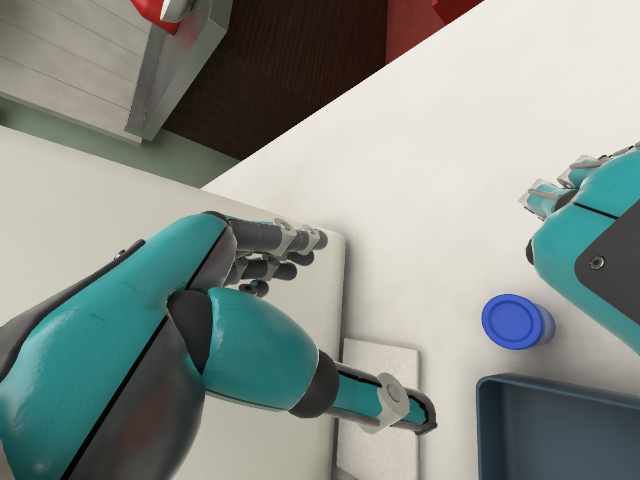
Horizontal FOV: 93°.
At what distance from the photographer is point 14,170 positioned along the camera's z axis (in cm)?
21.2

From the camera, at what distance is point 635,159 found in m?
0.07

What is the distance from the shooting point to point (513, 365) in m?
0.26

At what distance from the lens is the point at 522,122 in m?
0.30

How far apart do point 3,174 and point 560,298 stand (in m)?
0.42

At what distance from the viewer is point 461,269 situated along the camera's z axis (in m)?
0.31

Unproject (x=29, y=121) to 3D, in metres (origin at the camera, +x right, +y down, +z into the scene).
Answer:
(-1.532, -0.625, 1.599)

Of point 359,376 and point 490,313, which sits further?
point 490,313

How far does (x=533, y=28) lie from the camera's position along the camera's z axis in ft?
1.01

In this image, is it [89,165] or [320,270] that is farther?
[320,270]

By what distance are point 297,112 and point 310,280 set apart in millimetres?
1192

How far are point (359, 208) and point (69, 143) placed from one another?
199.3 cm

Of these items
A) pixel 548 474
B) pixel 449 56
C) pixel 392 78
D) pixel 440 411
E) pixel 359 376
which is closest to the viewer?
pixel 359 376

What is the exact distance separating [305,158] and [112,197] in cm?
37.7

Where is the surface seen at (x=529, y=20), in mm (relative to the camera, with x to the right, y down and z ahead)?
(216, -226, 312)

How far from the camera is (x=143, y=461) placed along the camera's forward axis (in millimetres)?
41

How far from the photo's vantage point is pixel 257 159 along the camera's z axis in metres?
0.74

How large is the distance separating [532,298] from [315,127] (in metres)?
0.45

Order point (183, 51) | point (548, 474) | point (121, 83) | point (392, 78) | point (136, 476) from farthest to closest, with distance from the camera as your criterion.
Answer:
point (121, 83)
point (183, 51)
point (392, 78)
point (548, 474)
point (136, 476)

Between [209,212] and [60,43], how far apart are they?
2237 millimetres

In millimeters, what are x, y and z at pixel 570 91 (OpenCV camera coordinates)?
(224, -133, 271)

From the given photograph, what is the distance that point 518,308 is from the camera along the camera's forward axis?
8.84 inches

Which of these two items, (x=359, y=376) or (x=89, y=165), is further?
(x=89, y=165)
